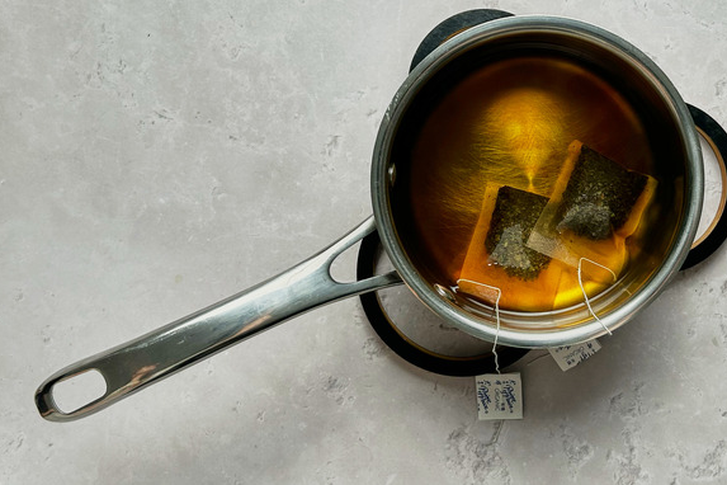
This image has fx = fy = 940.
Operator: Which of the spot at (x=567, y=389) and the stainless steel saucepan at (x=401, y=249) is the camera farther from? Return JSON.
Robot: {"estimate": "spot at (x=567, y=389)"}
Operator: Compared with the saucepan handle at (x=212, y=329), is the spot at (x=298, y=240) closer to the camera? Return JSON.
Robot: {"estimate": false}
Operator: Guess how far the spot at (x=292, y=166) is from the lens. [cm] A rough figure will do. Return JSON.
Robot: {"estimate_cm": 59}
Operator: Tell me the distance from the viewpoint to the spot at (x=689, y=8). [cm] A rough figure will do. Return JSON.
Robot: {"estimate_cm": 58}
